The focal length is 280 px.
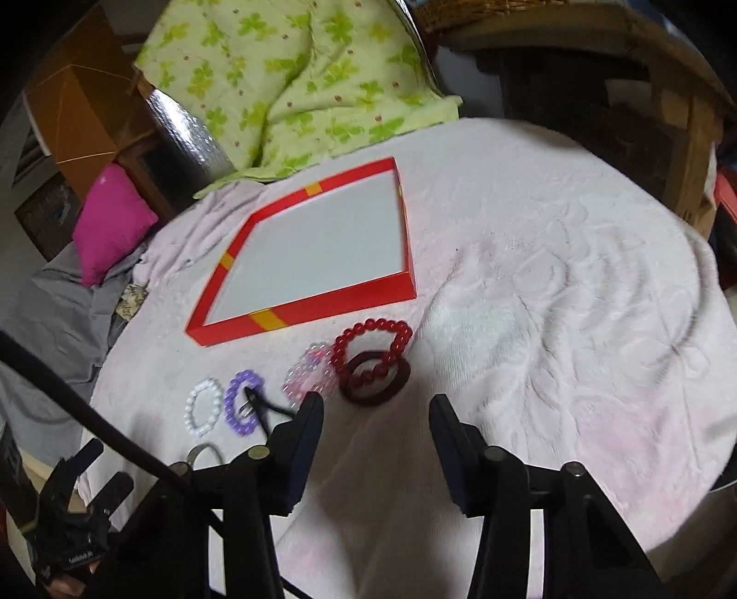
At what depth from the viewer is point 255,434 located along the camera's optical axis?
198mm

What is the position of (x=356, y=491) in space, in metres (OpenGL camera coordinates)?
(-0.010, -0.100, -0.149)

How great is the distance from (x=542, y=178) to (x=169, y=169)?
4.055 ft

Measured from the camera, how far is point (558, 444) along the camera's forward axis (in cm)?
12.4

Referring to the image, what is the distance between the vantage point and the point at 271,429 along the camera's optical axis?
0.196 meters

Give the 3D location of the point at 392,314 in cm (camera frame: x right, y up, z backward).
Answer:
(1.5, 0.8, -22.2)

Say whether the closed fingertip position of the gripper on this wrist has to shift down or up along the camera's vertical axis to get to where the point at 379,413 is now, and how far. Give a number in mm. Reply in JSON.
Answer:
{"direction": "down", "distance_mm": 20}

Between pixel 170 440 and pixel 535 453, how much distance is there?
13.24 inches

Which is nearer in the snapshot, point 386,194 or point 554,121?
point 386,194

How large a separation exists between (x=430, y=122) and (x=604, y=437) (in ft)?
2.159

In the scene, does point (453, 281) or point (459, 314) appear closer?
point (459, 314)

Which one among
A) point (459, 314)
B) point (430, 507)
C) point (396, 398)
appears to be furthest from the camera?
point (459, 314)

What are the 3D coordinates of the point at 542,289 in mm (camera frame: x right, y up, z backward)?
(128, 27, -185)

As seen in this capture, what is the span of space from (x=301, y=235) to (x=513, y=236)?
0.834 feet

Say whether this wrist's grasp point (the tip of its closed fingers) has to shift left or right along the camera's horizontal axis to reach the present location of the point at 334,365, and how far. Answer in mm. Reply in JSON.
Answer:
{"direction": "left", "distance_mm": 30}

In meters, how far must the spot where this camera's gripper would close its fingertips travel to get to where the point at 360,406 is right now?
0.056

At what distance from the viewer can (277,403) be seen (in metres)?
0.208

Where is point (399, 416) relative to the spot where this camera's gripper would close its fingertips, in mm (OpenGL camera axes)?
(15, -20, -39)

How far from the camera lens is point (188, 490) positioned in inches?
2.28

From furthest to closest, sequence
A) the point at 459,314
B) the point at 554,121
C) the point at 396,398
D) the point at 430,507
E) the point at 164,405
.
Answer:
1. the point at 554,121
2. the point at 164,405
3. the point at 459,314
4. the point at 396,398
5. the point at 430,507

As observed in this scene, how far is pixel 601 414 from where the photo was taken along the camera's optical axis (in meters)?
0.122

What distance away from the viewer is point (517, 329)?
0.175 metres

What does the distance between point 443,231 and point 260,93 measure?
814mm

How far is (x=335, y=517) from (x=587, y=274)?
252mm

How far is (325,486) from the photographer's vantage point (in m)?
0.157

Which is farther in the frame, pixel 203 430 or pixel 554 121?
pixel 554 121

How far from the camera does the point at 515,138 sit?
360 mm
